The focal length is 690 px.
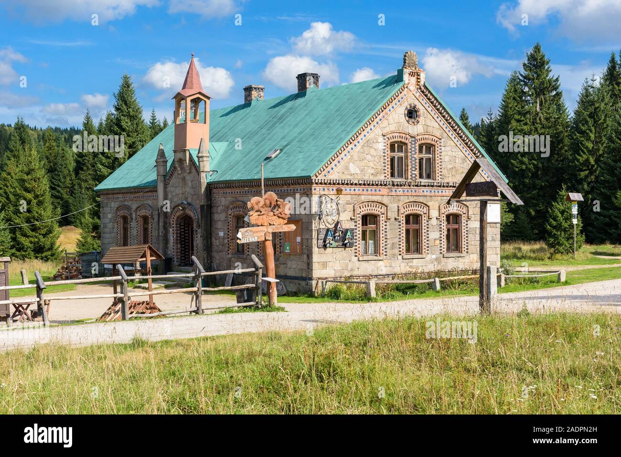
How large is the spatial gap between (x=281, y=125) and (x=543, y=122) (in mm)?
32710

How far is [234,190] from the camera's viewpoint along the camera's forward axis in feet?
89.1

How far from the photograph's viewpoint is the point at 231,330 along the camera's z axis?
14758 mm

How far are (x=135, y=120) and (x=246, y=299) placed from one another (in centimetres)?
3402

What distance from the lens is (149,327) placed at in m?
15.3

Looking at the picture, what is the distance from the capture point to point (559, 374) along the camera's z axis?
9.73 meters

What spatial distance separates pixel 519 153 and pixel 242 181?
32.5m

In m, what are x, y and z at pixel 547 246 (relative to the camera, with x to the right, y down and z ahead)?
(14.06, 1.08, 40.72)

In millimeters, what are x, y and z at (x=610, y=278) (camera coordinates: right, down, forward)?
(11547, 1932, 26406)

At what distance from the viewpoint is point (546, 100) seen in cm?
5734

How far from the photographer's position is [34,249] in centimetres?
4750

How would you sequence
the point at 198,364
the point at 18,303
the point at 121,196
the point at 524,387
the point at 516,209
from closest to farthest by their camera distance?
the point at 524,387 → the point at 198,364 → the point at 18,303 → the point at 121,196 → the point at 516,209

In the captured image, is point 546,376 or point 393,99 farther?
point 393,99

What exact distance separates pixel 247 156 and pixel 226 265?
4588 millimetres

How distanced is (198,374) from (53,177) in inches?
2838

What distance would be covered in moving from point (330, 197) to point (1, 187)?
35852mm

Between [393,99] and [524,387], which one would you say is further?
[393,99]

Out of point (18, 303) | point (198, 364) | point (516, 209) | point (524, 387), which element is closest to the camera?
point (524, 387)

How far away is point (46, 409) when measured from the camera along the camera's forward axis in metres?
8.52

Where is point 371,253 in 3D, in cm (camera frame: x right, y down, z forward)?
(226, 92, 2548)

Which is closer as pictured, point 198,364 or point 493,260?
point 198,364

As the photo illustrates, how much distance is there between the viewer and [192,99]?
101 ft

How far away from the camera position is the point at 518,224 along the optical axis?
50375mm
